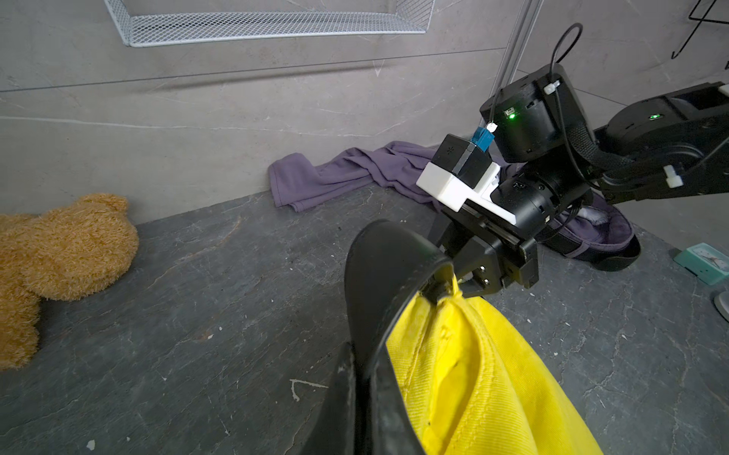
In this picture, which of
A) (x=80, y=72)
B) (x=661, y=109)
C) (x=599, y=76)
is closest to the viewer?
(x=661, y=109)

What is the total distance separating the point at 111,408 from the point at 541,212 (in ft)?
1.617

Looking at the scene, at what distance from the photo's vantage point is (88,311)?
35.8 cm

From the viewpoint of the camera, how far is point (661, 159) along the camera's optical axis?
18.3 centimetres

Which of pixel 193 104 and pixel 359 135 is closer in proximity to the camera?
pixel 193 104

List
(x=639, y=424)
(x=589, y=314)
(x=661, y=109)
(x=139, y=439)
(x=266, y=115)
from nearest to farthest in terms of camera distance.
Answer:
1. (x=661, y=109)
2. (x=139, y=439)
3. (x=639, y=424)
4. (x=589, y=314)
5. (x=266, y=115)

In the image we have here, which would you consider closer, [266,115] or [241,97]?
[241,97]

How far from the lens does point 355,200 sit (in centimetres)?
56.1

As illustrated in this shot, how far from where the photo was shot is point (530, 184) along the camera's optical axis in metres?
0.242

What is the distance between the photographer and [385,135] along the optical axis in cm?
67.4

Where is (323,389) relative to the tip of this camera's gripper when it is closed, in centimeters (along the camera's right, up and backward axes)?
(-4.9, -14.5, -21.2)

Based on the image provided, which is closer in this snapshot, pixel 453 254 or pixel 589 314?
pixel 453 254

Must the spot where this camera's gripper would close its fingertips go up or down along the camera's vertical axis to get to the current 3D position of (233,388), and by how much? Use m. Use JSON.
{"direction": "down", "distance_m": 0.141}

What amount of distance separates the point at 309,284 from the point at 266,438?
0.602 feet

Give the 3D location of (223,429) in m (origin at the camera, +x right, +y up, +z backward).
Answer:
(-0.153, -0.217, -0.277)

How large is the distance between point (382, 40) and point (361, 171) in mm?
256

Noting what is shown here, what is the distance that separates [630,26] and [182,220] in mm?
991

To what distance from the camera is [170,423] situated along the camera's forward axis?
0.912 ft

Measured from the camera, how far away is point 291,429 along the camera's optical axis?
0.280 meters

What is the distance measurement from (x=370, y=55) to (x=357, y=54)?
0.099 ft

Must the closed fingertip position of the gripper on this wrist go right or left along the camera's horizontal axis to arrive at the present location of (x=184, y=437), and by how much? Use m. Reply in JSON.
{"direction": "left", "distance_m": 0.190}

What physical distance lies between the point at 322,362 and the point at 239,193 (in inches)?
15.28

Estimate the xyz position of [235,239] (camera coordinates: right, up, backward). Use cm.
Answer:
(-23.4, -3.8, -46.4)

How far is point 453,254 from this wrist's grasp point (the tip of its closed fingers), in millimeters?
196

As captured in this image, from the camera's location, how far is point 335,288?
1.334 ft

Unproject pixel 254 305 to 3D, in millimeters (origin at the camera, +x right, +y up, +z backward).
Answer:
(-162, -122, -378)

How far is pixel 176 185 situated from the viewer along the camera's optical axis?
48.5 cm
